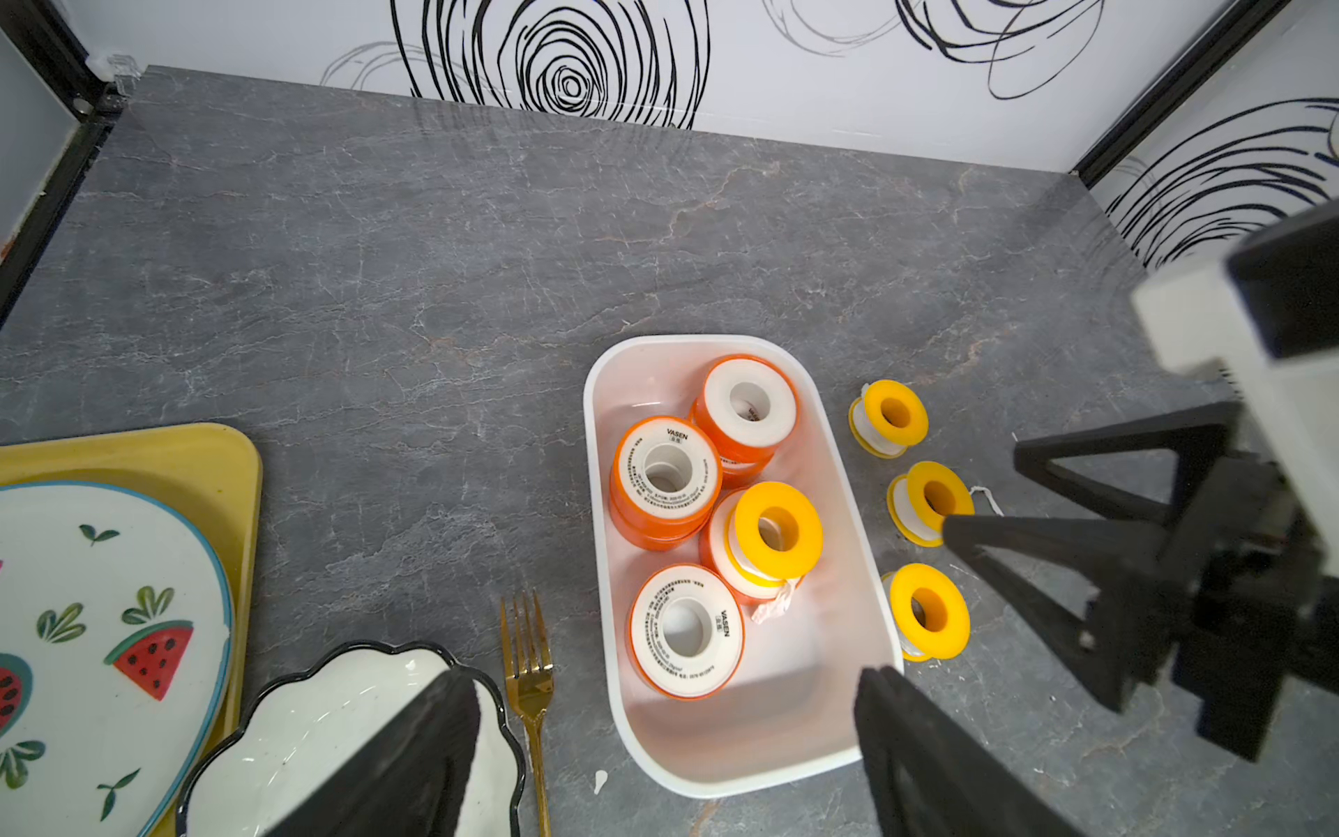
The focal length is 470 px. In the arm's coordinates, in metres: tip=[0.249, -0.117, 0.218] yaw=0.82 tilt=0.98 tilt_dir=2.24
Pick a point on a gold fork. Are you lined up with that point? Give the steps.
Gold fork: at (527, 669)
Where the gripper would land if lowered straight down: (589, 693)
Offset right in the image ~ -0.038 m
Offset up in the image ~ 0.011 m
Image right, in the arm's axes = (cos(yaw), sin(yaw)) = (cos(0.82), sin(0.82)) = (0.682, 0.731)
Image up, in the arm's axes = (-sin(yaw), cos(yaw)) = (-0.731, 0.682)
Move = offset right * image right + offset up * image up = -0.038 * (0.682, 0.731) + 0.011 * (-0.731, 0.682) = (-0.034, -0.020) m
Goal = tip + move = (0.249, -0.117) + (-0.034, -0.020) = (0.215, -0.137) m
Length of the move = sqrt((-0.034)**2 + (-0.020)**2) = 0.039 m
Lined up (within 0.02 m)? 0.039 >= 0.02, so no
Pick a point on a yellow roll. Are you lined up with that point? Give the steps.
Yellow roll: at (918, 582)
Where the gripper would land if lowered straight down: (589, 693)
Offset right in the image ~ 0.221 m
Offset up in the image ~ 0.062 m
Image right, in the arm's axes = (cos(yaw), sin(yaw)) = (cos(0.82), sin(0.82)) = (0.682, 0.731)
Image up, in the arm's axes = (-sin(yaw), cos(yaw)) = (-0.731, 0.682)
Move = offset right * image right + offset up * image up = 0.221 * (0.682, 0.731) + 0.062 * (-0.731, 0.682) = (0.105, 0.204) m
Goal = tip + move = (0.249, -0.117) + (0.105, 0.204) = (0.354, 0.087) m
Length of the move = sqrt(0.105**2 + 0.204**2) = 0.229 m
Lined up (within 0.02 m)? 0.229 >= 0.02, so no
